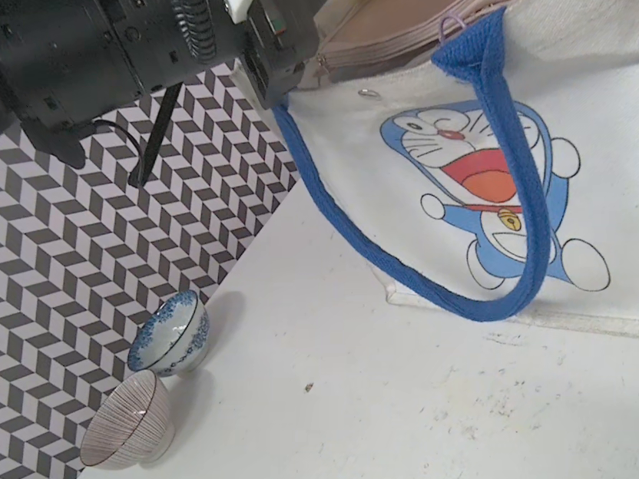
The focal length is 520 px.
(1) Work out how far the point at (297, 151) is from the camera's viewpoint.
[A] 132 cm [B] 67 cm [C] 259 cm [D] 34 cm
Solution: D
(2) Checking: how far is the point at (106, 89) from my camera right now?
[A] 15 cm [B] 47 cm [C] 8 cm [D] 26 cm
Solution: D
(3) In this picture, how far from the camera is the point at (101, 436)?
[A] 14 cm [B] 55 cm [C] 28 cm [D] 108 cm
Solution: B
